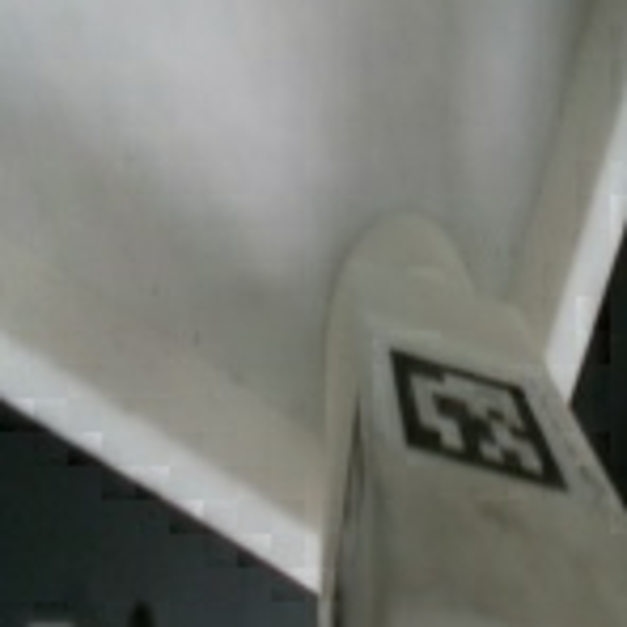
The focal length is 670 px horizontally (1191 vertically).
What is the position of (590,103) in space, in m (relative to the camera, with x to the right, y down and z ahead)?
(0.053, -0.023, 0.124)

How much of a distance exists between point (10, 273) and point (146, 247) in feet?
0.08

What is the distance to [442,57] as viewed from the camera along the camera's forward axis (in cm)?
13.9

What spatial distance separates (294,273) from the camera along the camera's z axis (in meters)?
0.15

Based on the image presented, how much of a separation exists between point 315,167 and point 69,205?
0.05 meters

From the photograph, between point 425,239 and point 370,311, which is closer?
point 370,311

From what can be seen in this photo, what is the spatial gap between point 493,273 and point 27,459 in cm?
10.6

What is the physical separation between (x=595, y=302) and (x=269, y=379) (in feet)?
0.23

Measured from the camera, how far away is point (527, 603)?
0.06 metres

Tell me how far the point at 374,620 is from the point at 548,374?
0.173 feet

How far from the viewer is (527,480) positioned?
0.08 metres

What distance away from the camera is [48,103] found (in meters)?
0.14

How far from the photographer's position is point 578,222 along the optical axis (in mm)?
119

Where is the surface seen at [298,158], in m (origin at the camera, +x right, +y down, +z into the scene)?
(-0.003, -0.018, 0.143)

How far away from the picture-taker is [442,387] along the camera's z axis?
89 mm

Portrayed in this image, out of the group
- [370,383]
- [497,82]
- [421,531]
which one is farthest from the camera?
[497,82]

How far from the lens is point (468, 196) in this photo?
144 mm

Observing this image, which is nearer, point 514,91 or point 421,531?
point 421,531

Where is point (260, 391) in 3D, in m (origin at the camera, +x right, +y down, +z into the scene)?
(-0.012, 0.010, 0.152)

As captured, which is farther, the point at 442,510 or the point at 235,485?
the point at 235,485

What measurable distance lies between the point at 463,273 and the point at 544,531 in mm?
78

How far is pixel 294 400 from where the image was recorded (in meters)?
0.15

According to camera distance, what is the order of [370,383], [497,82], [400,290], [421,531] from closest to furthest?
[421,531], [370,383], [400,290], [497,82]
